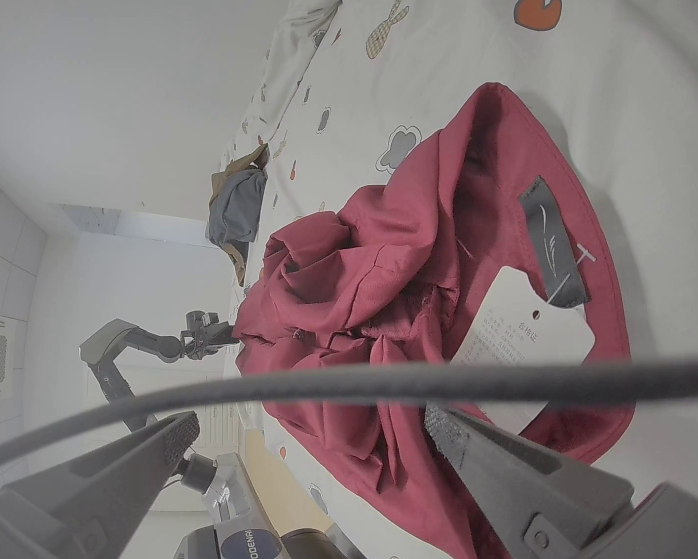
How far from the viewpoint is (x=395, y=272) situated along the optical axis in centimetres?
13.0

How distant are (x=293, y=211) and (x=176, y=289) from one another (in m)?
3.19

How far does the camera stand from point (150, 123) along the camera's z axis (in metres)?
1.11

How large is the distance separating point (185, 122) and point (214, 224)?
97.3 centimetres

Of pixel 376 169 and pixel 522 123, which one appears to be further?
pixel 376 169

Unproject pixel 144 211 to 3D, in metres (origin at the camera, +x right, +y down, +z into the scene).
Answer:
(-2.005, -0.705, 2.021)

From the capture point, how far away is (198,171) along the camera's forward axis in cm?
160.1

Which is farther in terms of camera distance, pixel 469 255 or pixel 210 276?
pixel 210 276

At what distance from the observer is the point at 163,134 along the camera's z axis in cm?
122.4

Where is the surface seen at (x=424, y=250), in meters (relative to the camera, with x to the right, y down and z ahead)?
(0.036, -0.014, 0.120)

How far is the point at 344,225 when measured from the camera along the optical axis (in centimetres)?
21.4

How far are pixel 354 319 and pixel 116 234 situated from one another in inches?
159.83

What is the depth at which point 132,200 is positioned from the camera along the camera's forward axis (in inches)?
71.61

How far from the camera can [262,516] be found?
11.34 inches

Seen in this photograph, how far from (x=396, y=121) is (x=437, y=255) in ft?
0.48

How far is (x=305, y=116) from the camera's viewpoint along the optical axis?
0.46 metres

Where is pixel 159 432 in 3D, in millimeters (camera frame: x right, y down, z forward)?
(-59, 49, 59)

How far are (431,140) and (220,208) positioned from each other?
773 millimetres

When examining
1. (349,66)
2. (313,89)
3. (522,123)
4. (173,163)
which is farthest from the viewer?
(173,163)

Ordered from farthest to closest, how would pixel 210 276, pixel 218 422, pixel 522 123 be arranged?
pixel 210 276, pixel 218 422, pixel 522 123

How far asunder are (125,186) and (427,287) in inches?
100.96

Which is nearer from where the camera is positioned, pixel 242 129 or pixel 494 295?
pixel 494 295

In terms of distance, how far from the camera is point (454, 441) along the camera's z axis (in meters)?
0.08
